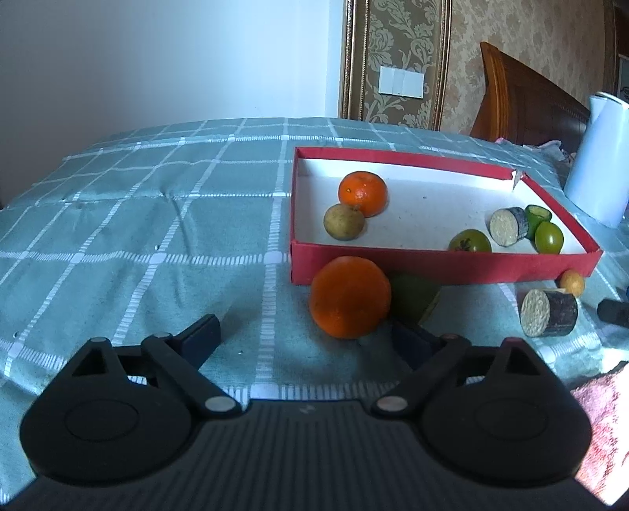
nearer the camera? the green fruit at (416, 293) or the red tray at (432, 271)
The green fruit.

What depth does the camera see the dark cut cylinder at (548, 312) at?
13.3 cm.

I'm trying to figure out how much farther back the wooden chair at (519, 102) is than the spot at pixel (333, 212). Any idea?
66.7 cm.

